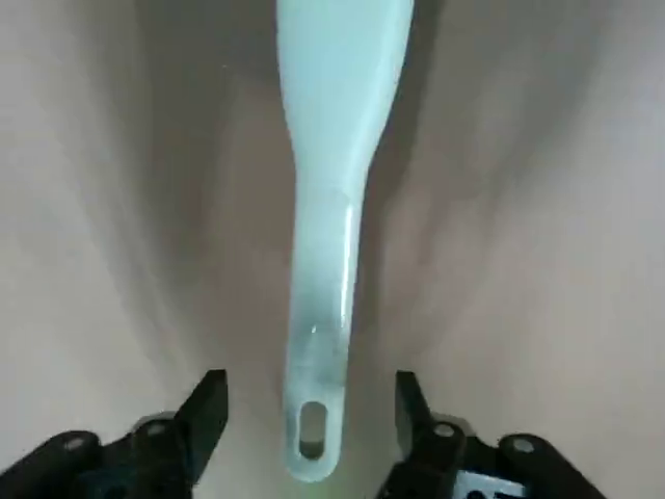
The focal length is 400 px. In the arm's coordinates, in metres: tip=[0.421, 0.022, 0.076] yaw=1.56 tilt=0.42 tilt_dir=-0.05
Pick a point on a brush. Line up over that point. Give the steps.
Brush: pixel (333, 209)
Going straight down, the gripper lands at: (312, 386)
Offset right in the image: about 0.008 m
Offset up in the image: about 0.066 m
Image right, in the arm's axes = (cos(yaw), sin(yaw)) = (cos(1.56), sin(1.56)) = (0.011, 1.000)
Image up, in the arm's axes = (-sin(yaw), cos(yaw)) = (-1.000, 0.011)
Move = offset right * image right + offset up * image up = 0.008 * (0.011, 1.000) + 0.066 * (-1.000, 0.011) = (-0.066, 0.009) m
Goal = tip + move = (0.421, 0.022) + (-0.066, 0.009) = (0.355, 0.031) m
Distance to move = sqrt((-0.066)^2 + 0.009^2) = 0.067 m
Lined up already (within 0.02 m)? 0.067 >= 0.02, so no
